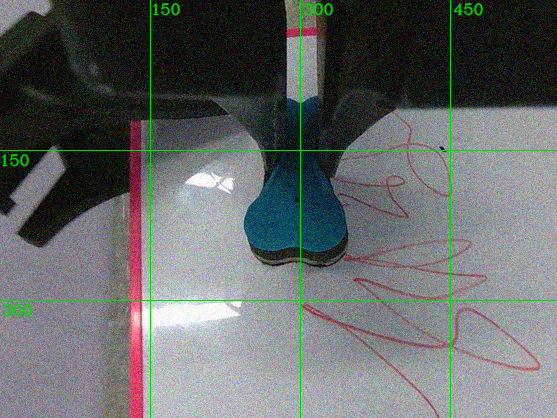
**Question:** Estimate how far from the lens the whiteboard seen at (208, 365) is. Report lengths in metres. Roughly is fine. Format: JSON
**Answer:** {"value_m": 0.16}

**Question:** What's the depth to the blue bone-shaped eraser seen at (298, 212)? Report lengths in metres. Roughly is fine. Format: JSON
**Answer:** {"value_m": 0.12}

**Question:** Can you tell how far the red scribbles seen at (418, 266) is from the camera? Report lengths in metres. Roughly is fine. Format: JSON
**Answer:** {"value_m": 0.17}

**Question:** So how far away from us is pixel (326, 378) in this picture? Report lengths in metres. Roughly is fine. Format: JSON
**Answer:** {"value_m": 0.16}

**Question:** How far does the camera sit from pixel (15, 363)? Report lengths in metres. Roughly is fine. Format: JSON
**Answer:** {"value_m": 0.50}

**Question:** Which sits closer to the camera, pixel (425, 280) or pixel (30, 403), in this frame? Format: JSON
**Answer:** {"value": "pixel (425, 280)"}

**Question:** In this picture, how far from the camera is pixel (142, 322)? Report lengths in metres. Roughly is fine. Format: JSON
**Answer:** {"value_m": 0.16}

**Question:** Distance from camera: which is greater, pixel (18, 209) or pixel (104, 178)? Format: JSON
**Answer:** {"value": "pixel (18, 209)"}

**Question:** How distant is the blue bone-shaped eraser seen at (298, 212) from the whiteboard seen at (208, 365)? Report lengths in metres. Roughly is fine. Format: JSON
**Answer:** {"value_m": 0.09}

